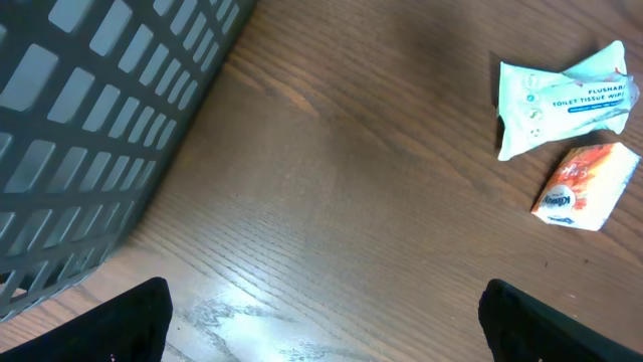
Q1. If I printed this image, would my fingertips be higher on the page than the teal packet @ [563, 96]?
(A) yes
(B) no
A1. (B) no

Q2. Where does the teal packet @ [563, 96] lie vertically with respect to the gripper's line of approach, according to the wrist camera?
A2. 1.7 cm up

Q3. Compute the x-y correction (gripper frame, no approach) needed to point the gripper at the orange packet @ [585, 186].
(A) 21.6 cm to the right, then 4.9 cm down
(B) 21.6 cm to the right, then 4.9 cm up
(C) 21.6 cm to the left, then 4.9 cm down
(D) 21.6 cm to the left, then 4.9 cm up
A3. (A) 21.6 cm to the right, then 4.9 cm down

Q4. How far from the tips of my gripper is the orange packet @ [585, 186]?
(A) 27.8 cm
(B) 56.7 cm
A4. (A) 27.8 cm

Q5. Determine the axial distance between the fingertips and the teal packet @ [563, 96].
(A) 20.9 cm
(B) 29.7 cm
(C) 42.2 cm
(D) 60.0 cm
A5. (A) 20.9 cm

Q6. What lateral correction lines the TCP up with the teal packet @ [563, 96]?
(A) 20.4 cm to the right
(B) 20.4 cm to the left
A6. (A) 20.4 cm to the right

